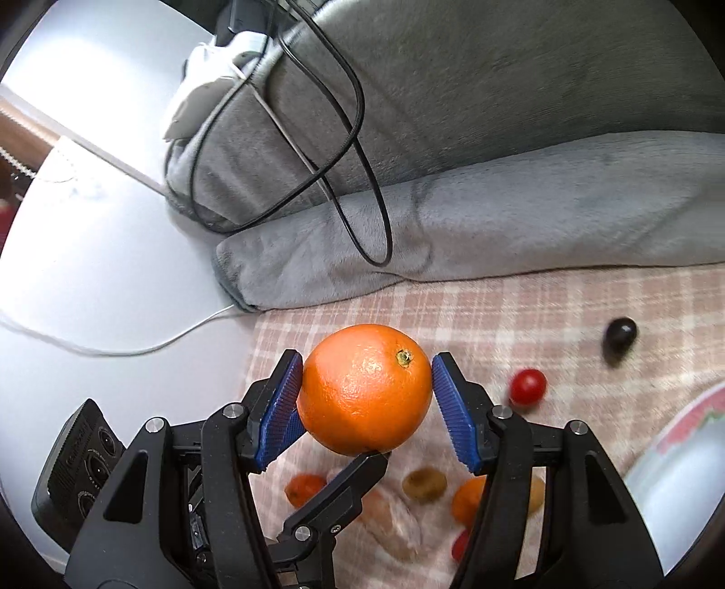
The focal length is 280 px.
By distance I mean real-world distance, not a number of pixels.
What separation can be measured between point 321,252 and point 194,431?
0.206 meters

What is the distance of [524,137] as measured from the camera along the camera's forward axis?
0.133m

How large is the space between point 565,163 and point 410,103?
0.319 ft

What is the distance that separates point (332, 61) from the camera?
11.4 centimetres

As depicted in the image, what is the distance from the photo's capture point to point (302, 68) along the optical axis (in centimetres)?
12.0

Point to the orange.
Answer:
[365, 390]

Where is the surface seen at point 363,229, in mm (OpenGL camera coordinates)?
(-2, 44, -219)

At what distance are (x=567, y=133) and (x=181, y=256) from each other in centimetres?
41.5

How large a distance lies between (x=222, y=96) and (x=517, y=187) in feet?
0.818

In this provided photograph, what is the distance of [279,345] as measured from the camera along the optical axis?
318 millimetres

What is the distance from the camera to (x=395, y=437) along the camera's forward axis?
105 mm

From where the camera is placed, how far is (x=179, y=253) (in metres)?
0.305

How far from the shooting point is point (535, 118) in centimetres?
11.8

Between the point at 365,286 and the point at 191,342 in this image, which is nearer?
the point at 365,286

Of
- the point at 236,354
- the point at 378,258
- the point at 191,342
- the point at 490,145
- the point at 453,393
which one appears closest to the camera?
the point at 453,393

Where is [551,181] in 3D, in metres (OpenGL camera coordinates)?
(0.107, 0.060, -0.126)

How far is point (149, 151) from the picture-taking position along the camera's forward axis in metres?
0.252

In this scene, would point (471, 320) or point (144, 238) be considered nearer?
point (471, 320)

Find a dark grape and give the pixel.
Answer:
(619, 335)
